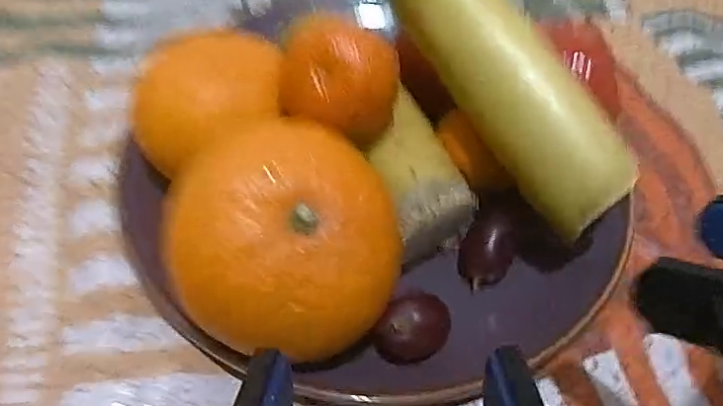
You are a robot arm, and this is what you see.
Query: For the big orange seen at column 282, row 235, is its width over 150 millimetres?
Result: No.
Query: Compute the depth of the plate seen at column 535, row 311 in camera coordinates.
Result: ~19.1 centimetres.
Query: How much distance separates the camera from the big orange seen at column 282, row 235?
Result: ~14.4 centimetres.
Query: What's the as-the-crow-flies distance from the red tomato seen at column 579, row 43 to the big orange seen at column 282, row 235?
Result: ~13.8 centimetres.
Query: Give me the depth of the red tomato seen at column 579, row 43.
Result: ~21.5 centimetres.
